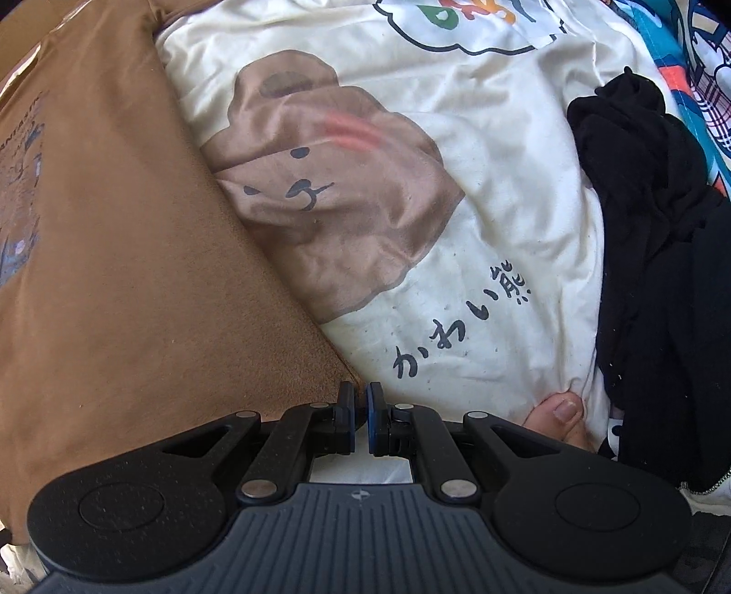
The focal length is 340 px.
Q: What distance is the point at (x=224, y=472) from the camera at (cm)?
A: Its depth is about 6 centimetres.
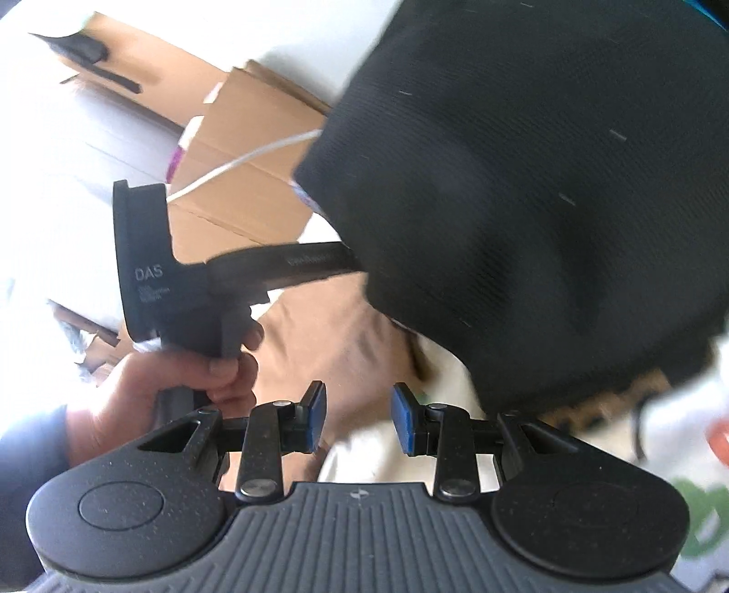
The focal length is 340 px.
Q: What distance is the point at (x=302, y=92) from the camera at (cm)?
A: Its depth is about 33 centimetres.
